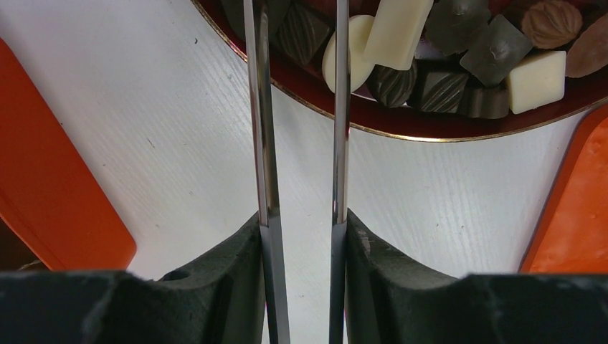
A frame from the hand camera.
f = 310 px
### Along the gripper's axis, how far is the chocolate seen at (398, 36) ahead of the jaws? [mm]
58

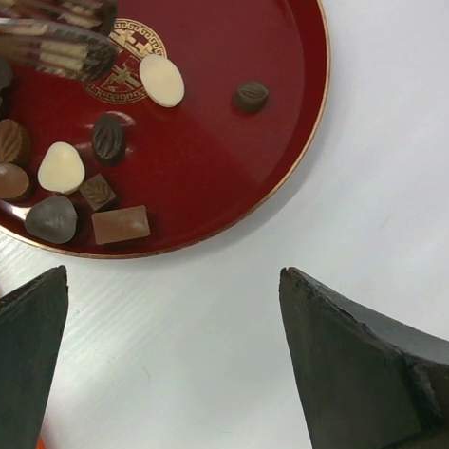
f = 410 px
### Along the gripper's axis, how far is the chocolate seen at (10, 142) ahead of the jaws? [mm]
141

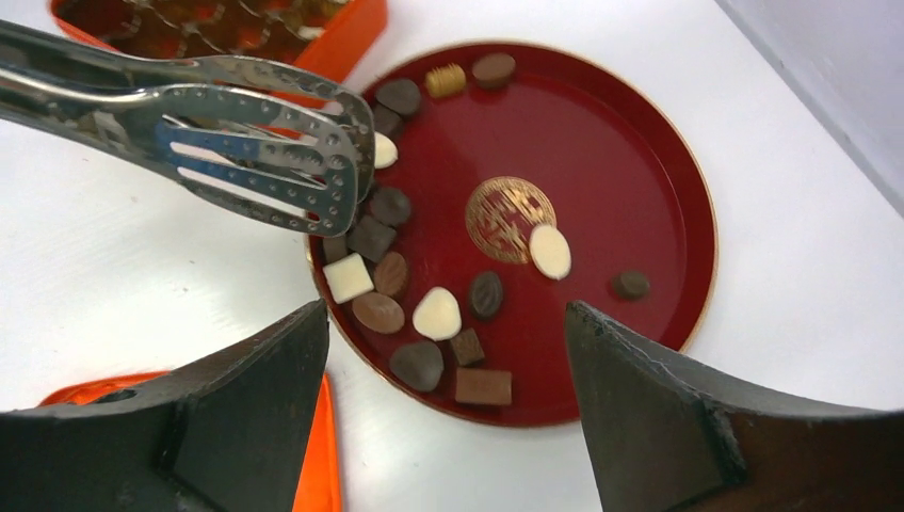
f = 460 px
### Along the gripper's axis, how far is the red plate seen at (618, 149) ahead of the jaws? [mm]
231

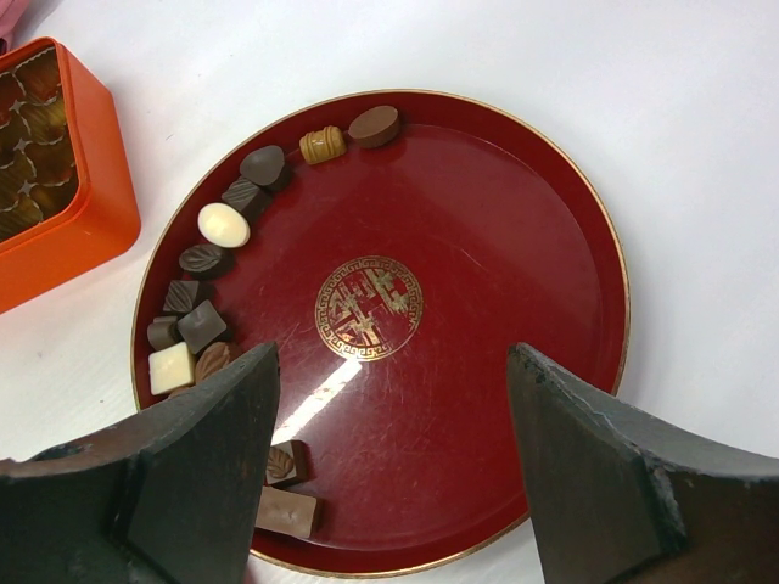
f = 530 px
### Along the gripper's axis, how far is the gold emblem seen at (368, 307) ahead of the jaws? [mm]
121

